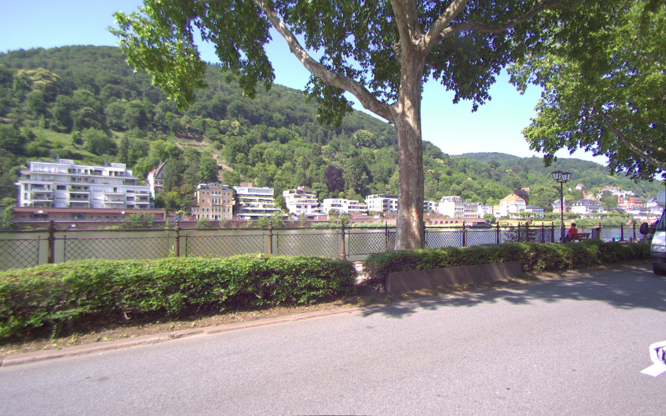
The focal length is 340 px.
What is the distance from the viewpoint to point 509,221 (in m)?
18.6

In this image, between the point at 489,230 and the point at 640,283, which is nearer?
the point at 640,283

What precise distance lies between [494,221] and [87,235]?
49.1 feet

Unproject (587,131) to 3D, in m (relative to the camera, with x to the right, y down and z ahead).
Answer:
(19.19, -5.80, 25.96)

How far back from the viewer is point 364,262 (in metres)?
7.26

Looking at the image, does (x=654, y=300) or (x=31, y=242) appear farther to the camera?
(x=31, y=242)

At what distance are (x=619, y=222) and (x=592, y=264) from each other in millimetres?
18994

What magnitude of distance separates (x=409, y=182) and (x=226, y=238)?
17.0ft

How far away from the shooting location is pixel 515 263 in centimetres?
918

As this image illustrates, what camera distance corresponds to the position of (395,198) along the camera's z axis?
31.4ft

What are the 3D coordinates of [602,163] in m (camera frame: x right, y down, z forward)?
(26.17, -4.46, 33.49)

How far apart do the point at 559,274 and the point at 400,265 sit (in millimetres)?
5527

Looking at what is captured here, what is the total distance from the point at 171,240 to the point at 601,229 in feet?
94.0

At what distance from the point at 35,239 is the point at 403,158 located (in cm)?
875

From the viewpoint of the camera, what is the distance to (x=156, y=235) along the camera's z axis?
8.59m

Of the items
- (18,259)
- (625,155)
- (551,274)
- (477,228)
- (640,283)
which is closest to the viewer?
(18,259)

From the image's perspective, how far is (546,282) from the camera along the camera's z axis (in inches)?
327

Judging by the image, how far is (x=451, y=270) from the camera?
310 inches

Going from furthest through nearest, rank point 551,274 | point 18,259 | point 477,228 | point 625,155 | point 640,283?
point 625,155 → point 477,228 → point 551,274 → point 640,283 → point 18,259

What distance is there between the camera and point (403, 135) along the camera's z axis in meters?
9.32

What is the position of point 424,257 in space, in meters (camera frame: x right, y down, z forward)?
(1.95, 0.98, 7.51)

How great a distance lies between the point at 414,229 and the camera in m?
9.43

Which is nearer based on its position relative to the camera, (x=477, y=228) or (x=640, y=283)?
(x=640, y=283)
